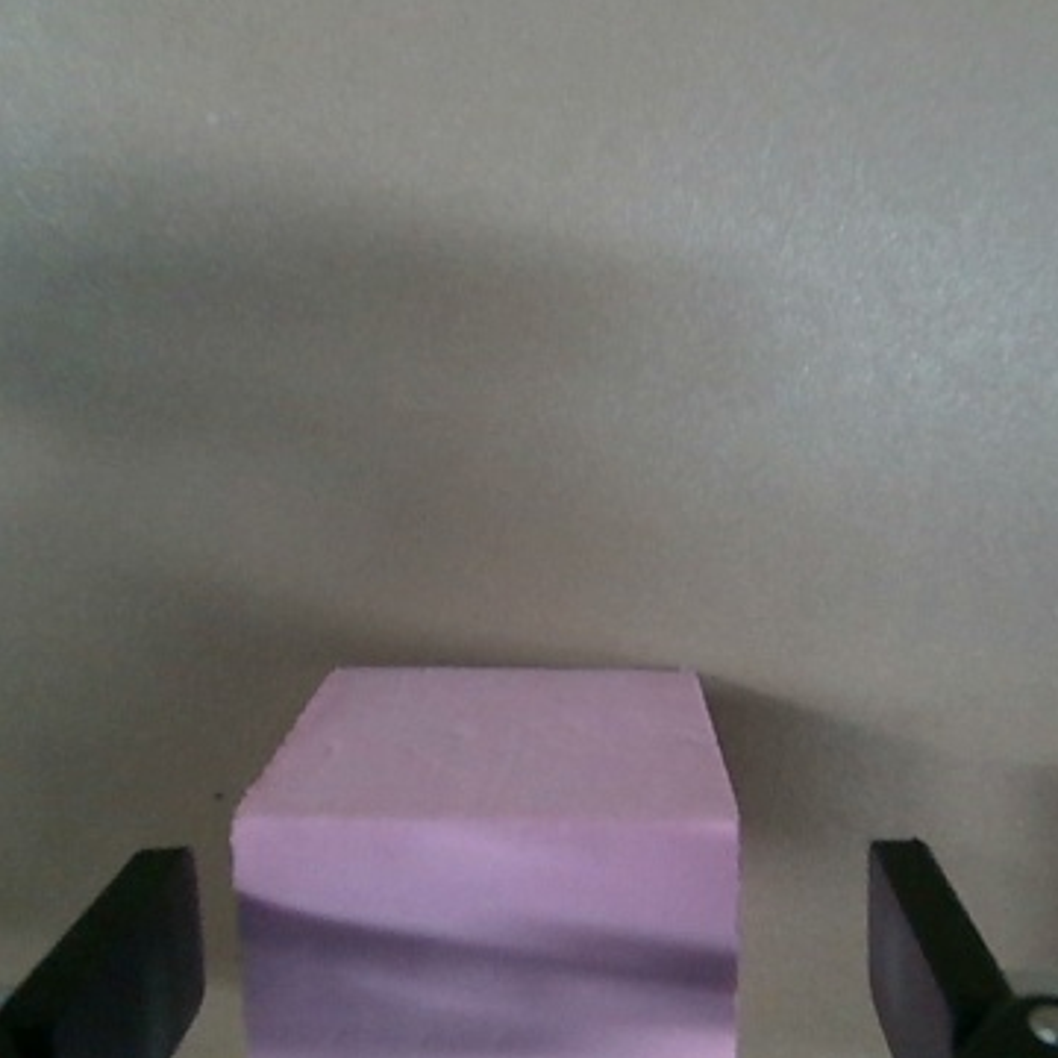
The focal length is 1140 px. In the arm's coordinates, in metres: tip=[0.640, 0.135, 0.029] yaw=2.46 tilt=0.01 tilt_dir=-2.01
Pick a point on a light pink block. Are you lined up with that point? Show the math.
Light pink block: at (489, 897)
Where the gripper would land: (537, 859)
Error right in the image ≈ -0.004 m
Error up in the image ≈ 0.008 m (measured parallel to the ground, though from here the point appears below the landing spot)
Image right, in the arm's axes = (cos(yaw), sin(yaw)) = (cos(2.46), sin(2.46)) = (-0.777, 0.630)
Image up, in the arm's axes = (-sin(yaw), cos(yaw)) = (-0.630, -0.777)
Move = error right × image right + error up × image up = -0.004 × (-0.777, 0.630) + 0.008 × (-0.630, -0.777) = (-0.002, -0.009) m
New position = tip + move = (0.640, 0.135) + (-0.002, -0.009) = (0.638, 0.126) m
Distance to move = √((-0.002)² + (-0.009)²) = 0.009 m
Lined up (within 0.02 m)? 0.009 < 0.02, so yes
